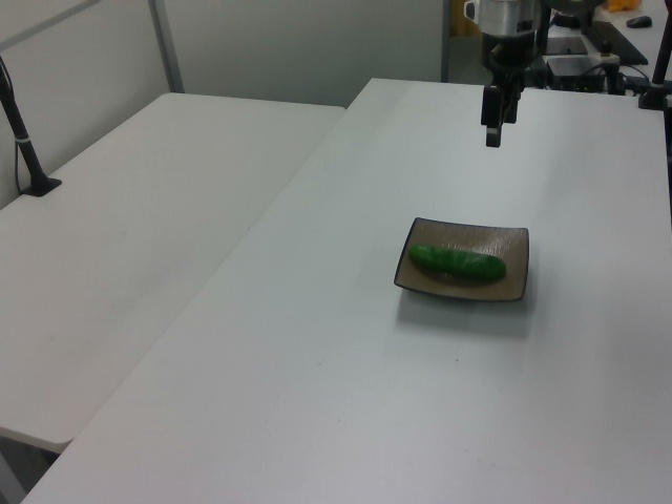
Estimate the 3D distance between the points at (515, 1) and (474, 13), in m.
0.088
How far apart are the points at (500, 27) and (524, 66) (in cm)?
7.4
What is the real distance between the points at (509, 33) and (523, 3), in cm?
4.2
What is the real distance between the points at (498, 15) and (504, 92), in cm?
11.6
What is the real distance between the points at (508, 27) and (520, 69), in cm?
6.9
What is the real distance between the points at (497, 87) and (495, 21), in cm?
9.2
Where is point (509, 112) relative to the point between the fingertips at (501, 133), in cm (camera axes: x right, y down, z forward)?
1.9, -3.8, 2.0
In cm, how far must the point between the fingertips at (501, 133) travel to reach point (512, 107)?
5.2
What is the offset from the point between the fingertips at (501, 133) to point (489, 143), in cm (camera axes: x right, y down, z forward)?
-2.9, 2.3, -4.4
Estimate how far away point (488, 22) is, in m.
0.910
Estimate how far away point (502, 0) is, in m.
0.882
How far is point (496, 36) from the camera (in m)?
0.926
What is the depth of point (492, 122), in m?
0.957
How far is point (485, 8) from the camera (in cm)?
90.5
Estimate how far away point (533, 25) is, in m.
0.906
